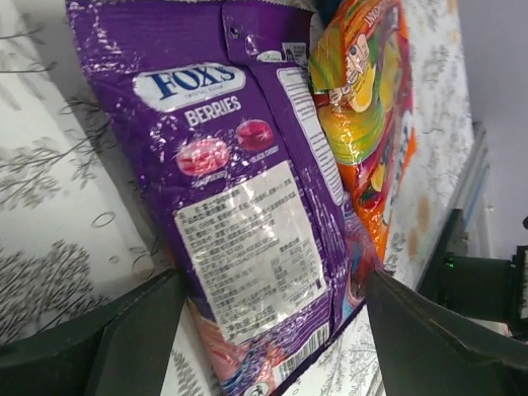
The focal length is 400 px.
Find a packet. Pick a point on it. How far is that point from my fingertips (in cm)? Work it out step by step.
Where the fingertips would meet: pixel (271, 278), depth ≈ 14.9 cm
Packet: pixel (200, 84), depth ≈ 13.0 cm
Ahead = object depth − fingertip depth = 13.0 − 14.9 = -1.9 cm
Right of the fingertips ≈ -2.3 cm
Down from the fingertips ≈ -6.7 cm
Distance = √(ahead² + right² + down²) = √((-1.9)² + (-2.3)² + (-6.7)²) = 7.3 cm
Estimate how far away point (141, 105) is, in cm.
11.5
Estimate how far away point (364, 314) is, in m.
0.28
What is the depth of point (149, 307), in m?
0.11
